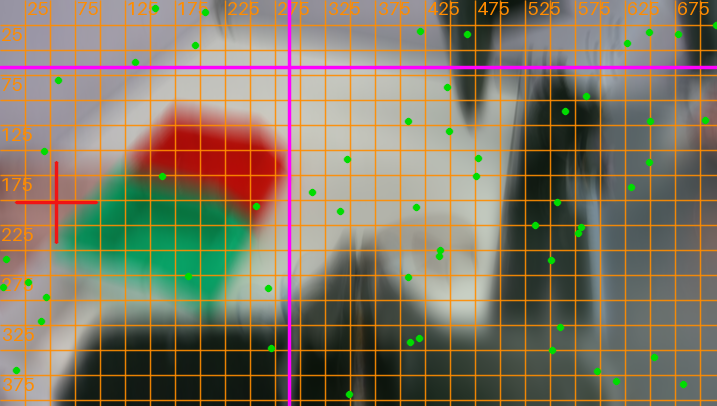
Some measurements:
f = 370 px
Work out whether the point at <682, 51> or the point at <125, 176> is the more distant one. point at <682, 51>
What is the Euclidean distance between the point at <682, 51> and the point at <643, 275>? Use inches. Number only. 19.1
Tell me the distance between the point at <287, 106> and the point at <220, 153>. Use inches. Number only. 6.6
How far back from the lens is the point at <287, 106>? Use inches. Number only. 26.4
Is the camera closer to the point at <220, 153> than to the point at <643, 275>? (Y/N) N
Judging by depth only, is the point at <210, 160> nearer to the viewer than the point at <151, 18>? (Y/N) Y
